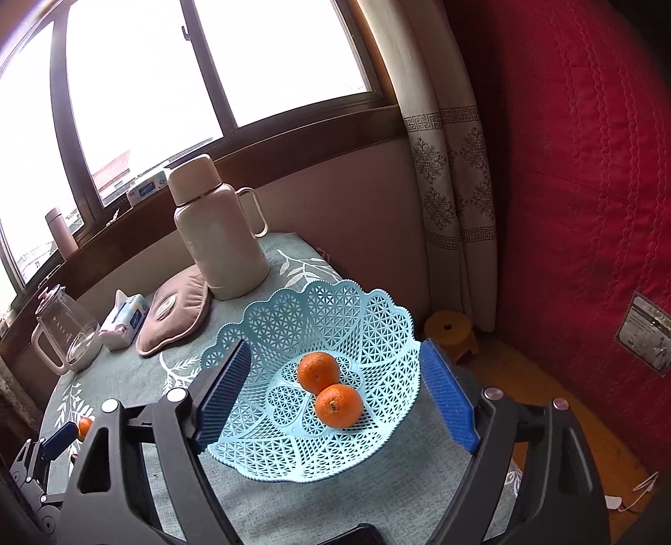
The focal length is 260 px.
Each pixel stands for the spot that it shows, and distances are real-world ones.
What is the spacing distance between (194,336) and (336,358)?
0.240m

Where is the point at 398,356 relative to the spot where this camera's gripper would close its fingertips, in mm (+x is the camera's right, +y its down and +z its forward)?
(56, 34, 83)

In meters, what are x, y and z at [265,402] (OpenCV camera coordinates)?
(-0.070, 0.131, 0.238)

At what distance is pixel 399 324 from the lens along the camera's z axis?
0.734 ft

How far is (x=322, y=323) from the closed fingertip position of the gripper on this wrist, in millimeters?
162

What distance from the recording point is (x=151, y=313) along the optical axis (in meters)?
0.410

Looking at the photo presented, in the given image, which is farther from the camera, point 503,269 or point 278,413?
point 503,269

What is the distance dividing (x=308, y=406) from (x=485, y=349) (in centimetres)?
96.0

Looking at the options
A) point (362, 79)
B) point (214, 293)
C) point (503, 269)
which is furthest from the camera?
point (503, 269)

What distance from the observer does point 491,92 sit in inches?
21.46

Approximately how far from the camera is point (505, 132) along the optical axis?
0.583 metres

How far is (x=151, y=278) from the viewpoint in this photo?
58.3 cm

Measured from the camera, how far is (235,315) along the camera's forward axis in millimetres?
375

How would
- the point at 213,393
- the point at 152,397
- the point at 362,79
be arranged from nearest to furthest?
the point at 213,393 < the point at 152,397 < the point at 362,79

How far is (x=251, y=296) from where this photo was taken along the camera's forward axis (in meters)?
0.411

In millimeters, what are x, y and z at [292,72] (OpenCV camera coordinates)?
(-129, -649, 628)

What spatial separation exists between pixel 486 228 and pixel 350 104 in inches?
23.97

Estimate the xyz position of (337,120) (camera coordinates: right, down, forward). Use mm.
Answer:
(15, -438, 634)

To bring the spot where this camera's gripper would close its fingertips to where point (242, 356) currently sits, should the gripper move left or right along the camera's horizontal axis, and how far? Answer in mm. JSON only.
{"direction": "left", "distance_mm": 42}

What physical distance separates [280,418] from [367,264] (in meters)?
0.689

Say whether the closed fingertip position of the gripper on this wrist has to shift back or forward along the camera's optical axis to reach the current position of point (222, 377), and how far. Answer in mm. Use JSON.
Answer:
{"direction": "back", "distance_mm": 43}

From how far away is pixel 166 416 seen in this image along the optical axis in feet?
0.194

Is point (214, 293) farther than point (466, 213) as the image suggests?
No

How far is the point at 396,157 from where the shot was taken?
0.755 m

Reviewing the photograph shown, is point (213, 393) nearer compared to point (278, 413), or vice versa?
point (213, 393)

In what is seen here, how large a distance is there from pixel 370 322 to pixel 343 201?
555 mm
